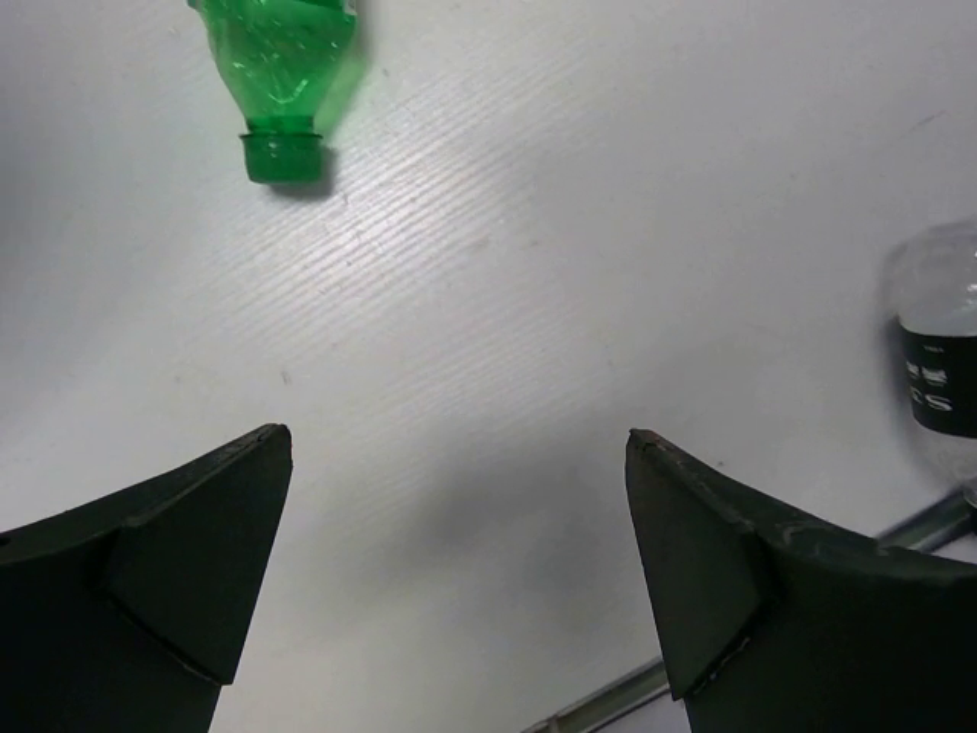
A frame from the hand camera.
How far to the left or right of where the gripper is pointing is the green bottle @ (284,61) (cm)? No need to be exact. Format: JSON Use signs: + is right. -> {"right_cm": -7}
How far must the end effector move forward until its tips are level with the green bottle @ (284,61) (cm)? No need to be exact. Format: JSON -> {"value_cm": 15}
